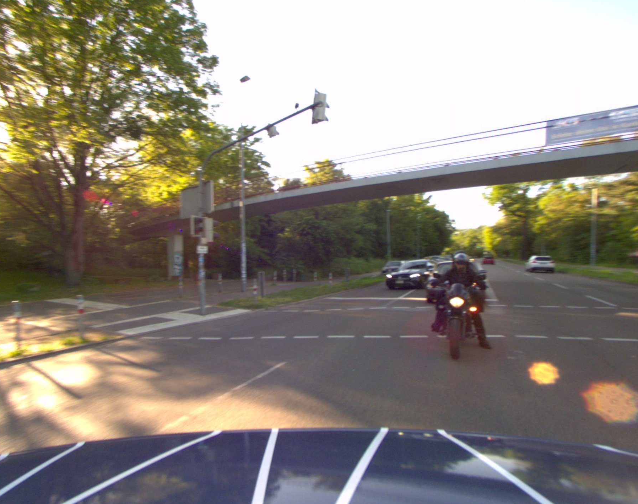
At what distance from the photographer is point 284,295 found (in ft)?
50.5

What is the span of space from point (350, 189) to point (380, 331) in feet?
39.6

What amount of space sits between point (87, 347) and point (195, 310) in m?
4.74

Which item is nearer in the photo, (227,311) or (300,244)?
(227,311)

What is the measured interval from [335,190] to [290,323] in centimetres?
1118

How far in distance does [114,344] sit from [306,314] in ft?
18.0

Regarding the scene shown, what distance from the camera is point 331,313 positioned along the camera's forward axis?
401 inches

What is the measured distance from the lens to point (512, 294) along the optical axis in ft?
44.5

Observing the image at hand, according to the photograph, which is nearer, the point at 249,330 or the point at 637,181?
the point at 249,330

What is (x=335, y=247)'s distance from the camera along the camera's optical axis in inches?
1017

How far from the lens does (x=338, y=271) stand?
29114 millimetres

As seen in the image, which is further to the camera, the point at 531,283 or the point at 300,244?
the point at 300,244

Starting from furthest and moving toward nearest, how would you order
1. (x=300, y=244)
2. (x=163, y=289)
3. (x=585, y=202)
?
(x=585, y=202)
(x=300, y=244)
(x=163, y=289)

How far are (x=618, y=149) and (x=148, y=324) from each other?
17.7m

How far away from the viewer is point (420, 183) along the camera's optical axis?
1723cm

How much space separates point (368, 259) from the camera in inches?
1711

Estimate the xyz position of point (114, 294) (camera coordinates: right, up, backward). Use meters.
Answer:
(-10.39, -2.11, -14.95)

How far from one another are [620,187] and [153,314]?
46.2m

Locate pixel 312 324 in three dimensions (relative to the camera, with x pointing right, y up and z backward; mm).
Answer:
(-226, -1893, -8397)

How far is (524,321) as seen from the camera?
8.46 meters

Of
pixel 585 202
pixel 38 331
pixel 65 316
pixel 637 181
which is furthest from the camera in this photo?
pixel 585 202

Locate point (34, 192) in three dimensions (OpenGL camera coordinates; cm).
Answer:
(-1452, 303, -1473)

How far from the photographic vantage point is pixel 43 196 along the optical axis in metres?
14.5
